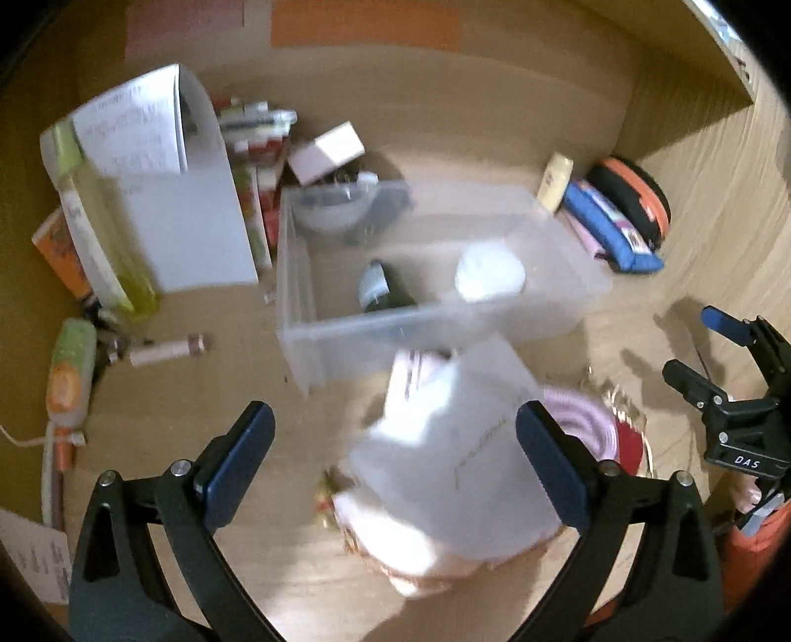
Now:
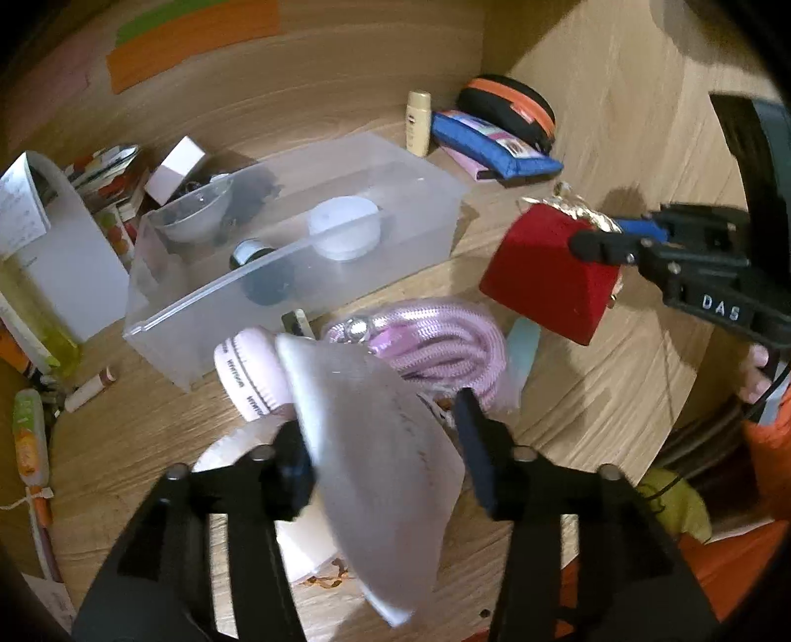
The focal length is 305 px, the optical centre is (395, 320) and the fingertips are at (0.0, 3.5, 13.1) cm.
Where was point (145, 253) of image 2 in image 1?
[288, 234]
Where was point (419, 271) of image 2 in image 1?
[542, 339]
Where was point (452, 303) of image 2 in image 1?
[582, 394]
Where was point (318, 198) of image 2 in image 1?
[456, 232]
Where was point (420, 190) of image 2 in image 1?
[563, 265]
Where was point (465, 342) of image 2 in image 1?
[586, 432]
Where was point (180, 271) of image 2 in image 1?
[308, 260]
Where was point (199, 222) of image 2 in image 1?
[336, 216]
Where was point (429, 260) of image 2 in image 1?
[555, 333]
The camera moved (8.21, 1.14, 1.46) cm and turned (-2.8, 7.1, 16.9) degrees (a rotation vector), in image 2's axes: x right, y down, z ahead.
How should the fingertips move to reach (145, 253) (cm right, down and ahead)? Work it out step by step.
Same point in image 1: (288, 234)
Lens distortion: too large to triangulate
Depth by eye ≈ 17.9 cm
Right of the camera ≈ -20.2 cm
Down from the camera ≈ -5.4 cm
From the fingertips = (right, down, depth) - fingertips = (-20.2, -5.4, 17.9) - (0.0, 3.5, 13.1) = (-20.2, -8.9, 4.8) cm
Between the fingers? no
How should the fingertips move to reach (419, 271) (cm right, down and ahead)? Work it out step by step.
Same point in image 1: (542, 339)
Lens distortion: too large to triangulate
Depth by eye ≈ 25.9 cm
Right of the camera = (x - centre x) * depth / focal length = (419 - 395) * 25.9 / 305 = 2.0 cm
Down from the camera = (y - centre y) * depth / focal length = (271 - 320) * 25.9 / 305 = -4.2 cm
From the fingertips = (right, down, depth) - fingertips = (2.0, -4.2, 25.9) - (0.0, 3.5, 13.1) = (2.0, -7.7, 12.8) cm
Between the fingers? no
